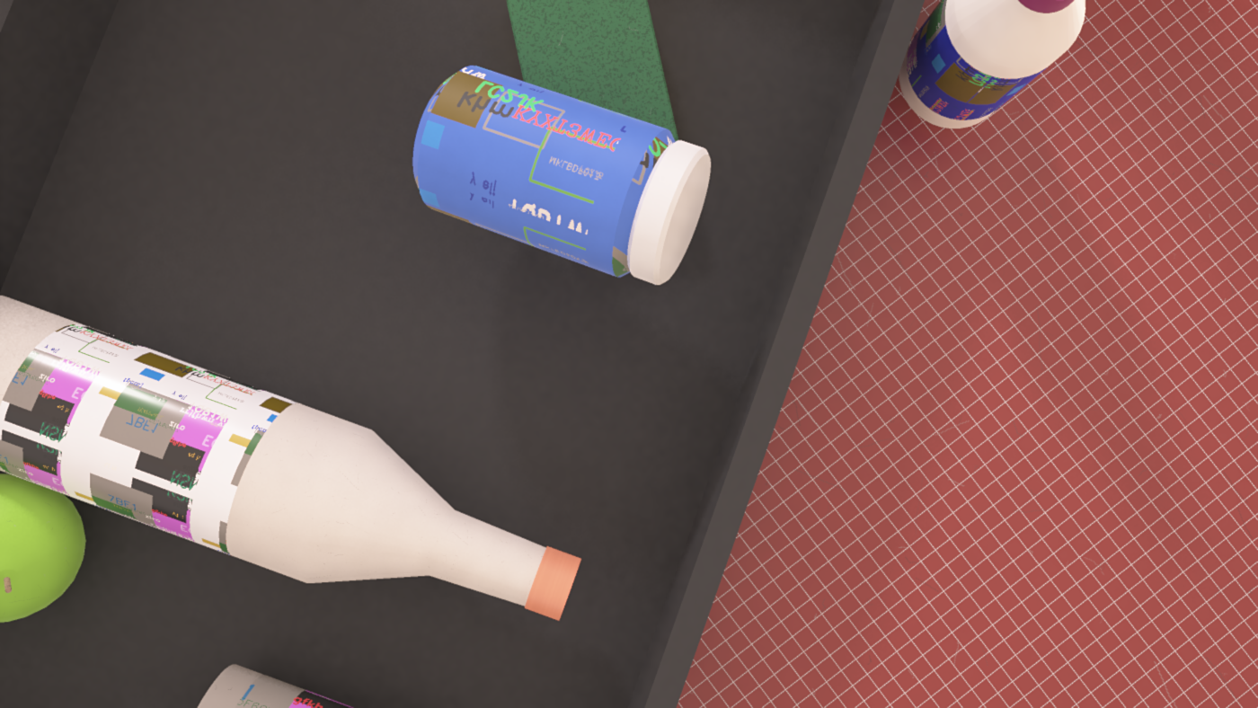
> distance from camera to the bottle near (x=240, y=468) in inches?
18in.
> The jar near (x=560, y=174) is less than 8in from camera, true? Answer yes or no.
No.
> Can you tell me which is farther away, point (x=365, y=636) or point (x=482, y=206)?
Point (x=365, y=636).
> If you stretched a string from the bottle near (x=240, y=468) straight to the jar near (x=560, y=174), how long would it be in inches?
7in.
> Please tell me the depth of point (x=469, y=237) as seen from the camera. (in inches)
21in.
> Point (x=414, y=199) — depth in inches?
21in.
